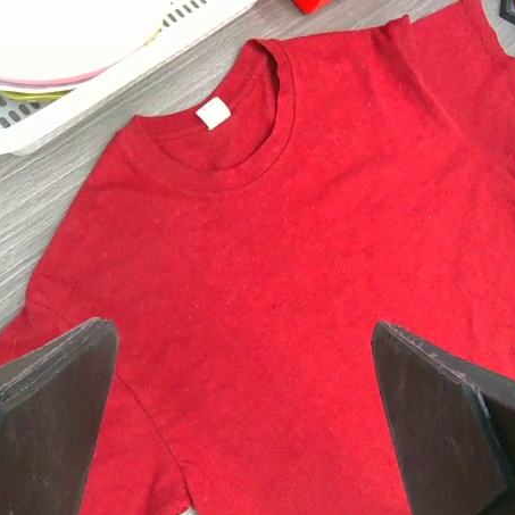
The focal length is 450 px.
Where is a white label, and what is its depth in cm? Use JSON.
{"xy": [215, 113], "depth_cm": 40.4}
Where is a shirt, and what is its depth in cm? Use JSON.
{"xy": [357, 198], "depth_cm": 43.9}
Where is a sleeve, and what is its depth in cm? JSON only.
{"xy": [473, 79], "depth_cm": 51.2}
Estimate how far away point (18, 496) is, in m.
0.09
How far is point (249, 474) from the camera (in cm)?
36.4
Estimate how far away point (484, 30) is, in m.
0.53
